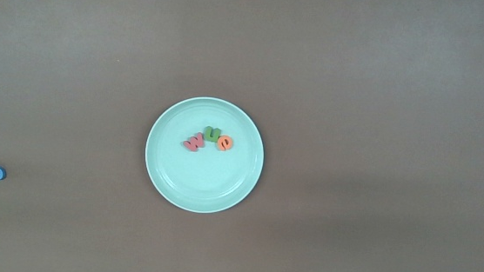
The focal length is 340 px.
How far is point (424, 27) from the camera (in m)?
0.536
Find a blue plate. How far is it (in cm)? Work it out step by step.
Pixel: (208, 179)
Endpoints: (145, 155), (263, 155)
Size in the image = 263 - 145 = 118 px
True size ≈ 19.9 cm
Depth = focal length × true size / size in the image = 340 × 19.9 / 118 = 57.3 cm
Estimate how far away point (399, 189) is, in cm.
60.0
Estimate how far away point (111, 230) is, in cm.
63.0
